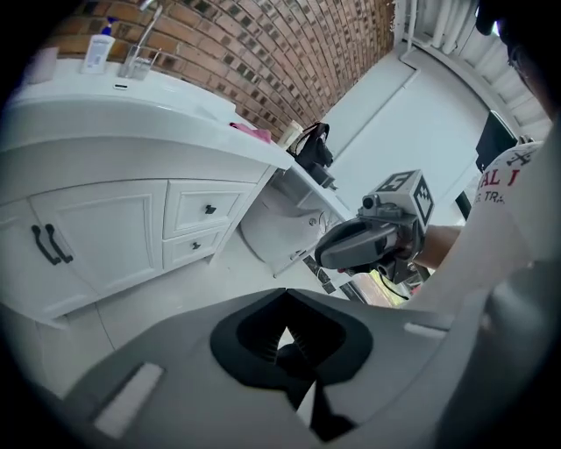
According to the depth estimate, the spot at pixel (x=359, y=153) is 1.226 meters from the camera.
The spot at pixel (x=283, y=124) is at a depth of 1.047 meters.
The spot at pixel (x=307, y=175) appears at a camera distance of 0.903 meters.
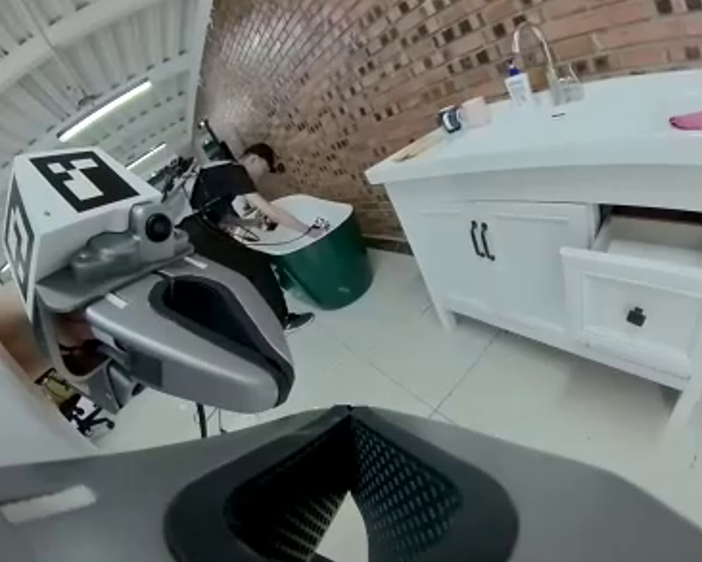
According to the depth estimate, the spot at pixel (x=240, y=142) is 3.390 meters from the camera.
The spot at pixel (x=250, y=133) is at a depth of 3.035 meters.
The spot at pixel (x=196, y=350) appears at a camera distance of 0.114 meters.
